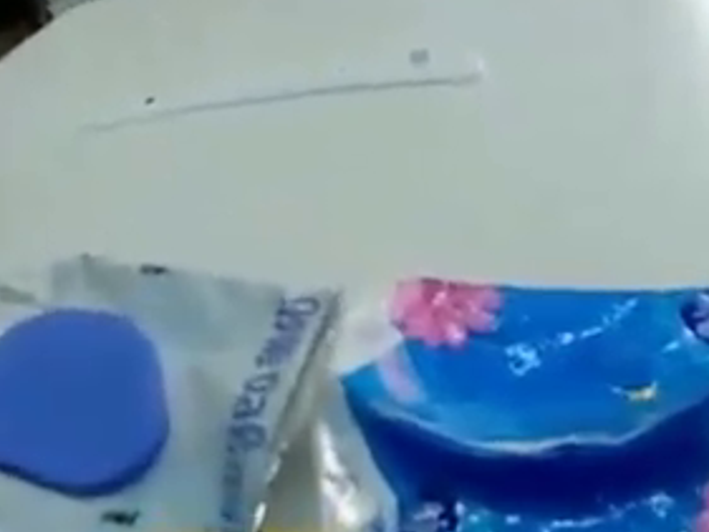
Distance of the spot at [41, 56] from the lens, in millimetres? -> 628mm
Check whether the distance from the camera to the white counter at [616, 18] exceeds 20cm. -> yes
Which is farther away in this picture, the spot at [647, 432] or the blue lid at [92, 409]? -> the blue lid at [92, 409]
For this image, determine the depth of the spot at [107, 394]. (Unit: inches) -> 6.4in
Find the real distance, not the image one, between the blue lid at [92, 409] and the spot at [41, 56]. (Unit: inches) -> 27.1in
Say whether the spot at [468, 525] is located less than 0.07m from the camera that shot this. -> no
